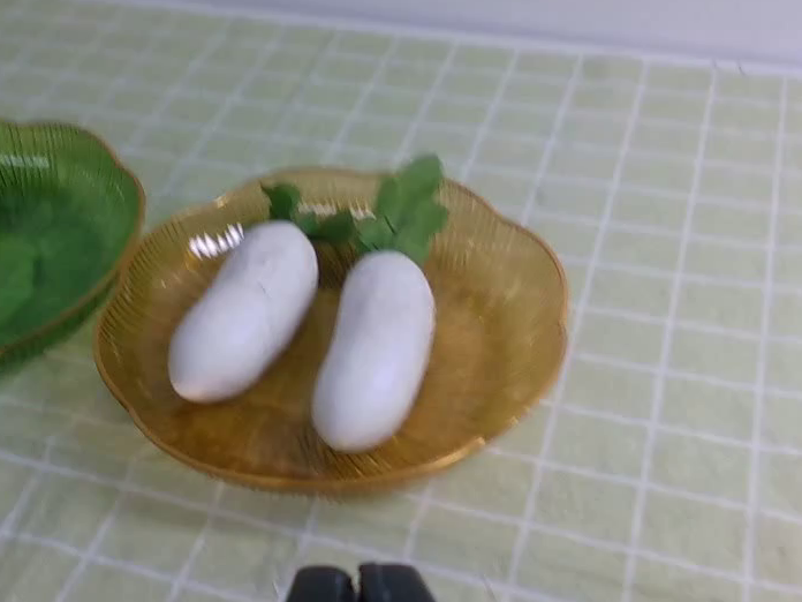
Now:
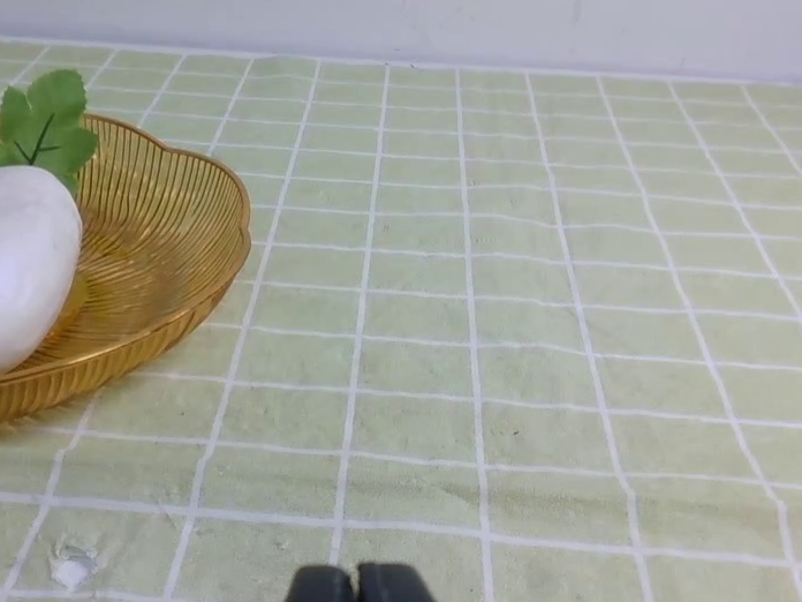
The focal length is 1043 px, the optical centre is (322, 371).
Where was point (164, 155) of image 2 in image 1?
[498, 226]
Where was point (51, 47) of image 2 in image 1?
[399, 40]
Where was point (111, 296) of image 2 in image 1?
[448, 361]
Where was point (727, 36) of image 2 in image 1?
out of view
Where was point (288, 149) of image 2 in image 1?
[609, 186]
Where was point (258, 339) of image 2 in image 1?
[569, 420]
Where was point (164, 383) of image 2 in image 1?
[492, 459]
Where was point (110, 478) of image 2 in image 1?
[450, 548]
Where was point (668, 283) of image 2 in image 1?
out of view
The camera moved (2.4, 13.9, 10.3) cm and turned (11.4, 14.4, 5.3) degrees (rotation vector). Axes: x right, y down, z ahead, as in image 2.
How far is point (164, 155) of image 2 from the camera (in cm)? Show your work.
Match in image 1: (498, 226)
Lens distortion: small
Corrected for the turn = (498, 226) rotated by (-11.4, -14.4, -5.3) degrees = (229, 432)
Disparity in y = 432 − 155 = 277 px
Pixels from centre = 432 − 371 = 61 px
Depth = (focal length × move down − pixels from centre × move ahead) ÷ disparity = (1043 × 13.9 − 61 × 10.3) ÷ 277 = (14497.7 − 628.3) ÷ 277 = 13869.4 ÷ 277 = 50.1 cm
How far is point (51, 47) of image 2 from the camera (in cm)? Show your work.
Match in image 1: (399, 40)
Lens distortion: small
Corrected for the turn = (399, 40) rotated by (-11.4, -14.4, -5.3) degrees = (116, 261)
Disparity in y = 261 − 47 = 214 px
Pixels from centre = 261 − 371 = -110 px
Depth = (focal length × move down − pixels from centre × move ahead) ÷ disparity = (1043 × 13.9 − (-110) × 10.3) ÷ 214 = (14497.7 − (-1133)) ÷ 214 = 15630.7 ÷ 214 = 73.0 cm
